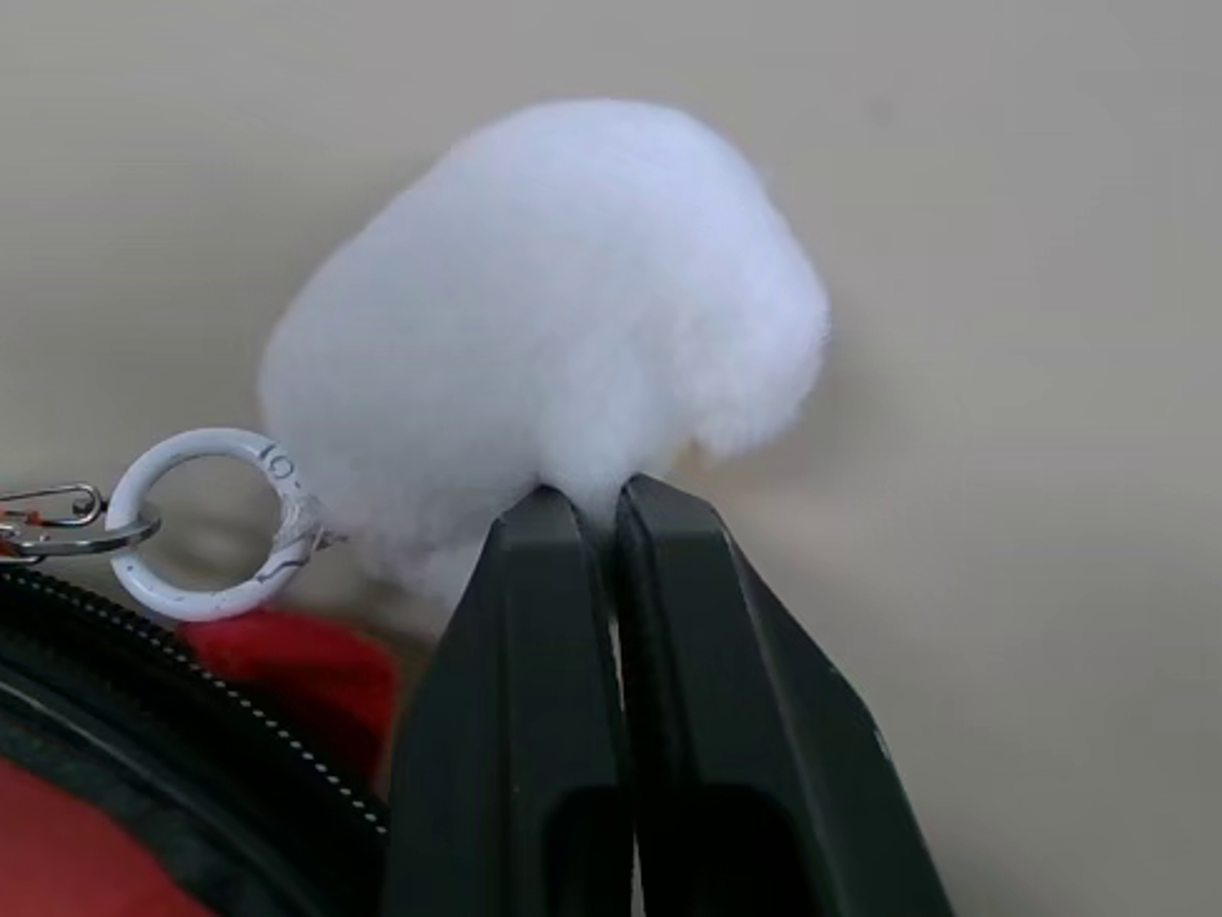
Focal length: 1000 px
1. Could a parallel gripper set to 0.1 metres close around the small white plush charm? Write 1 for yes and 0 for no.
1
